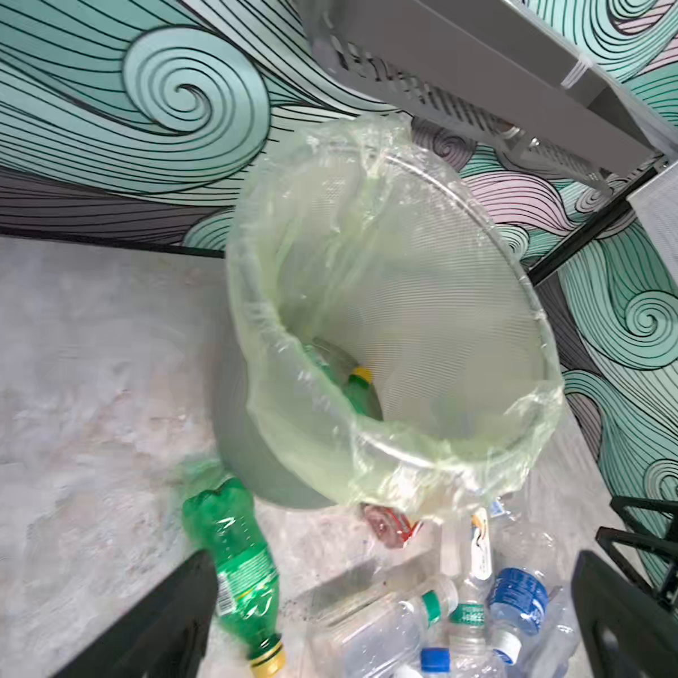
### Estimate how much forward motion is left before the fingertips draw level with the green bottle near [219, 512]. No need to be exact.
Still 192mm.

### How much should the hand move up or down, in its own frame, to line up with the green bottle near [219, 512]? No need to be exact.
You'd move 196mm down.

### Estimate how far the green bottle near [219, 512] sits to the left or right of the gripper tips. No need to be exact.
My estimate is 158mm to the left.

